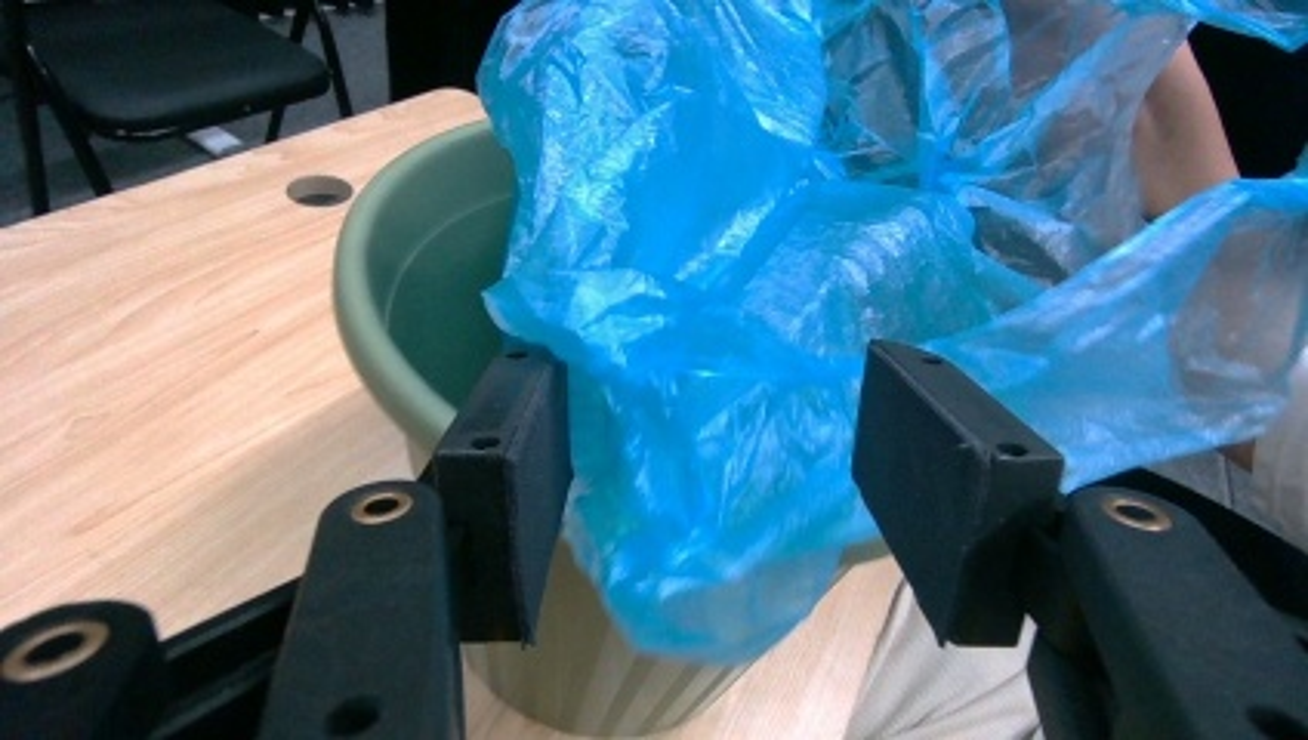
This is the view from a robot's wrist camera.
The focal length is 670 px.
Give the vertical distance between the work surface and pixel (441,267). It's 157mm up.
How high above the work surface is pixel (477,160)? It's 188mm up.
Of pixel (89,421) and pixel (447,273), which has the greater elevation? It's pixel (447,273).
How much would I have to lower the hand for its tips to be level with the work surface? The drop is 236mm.
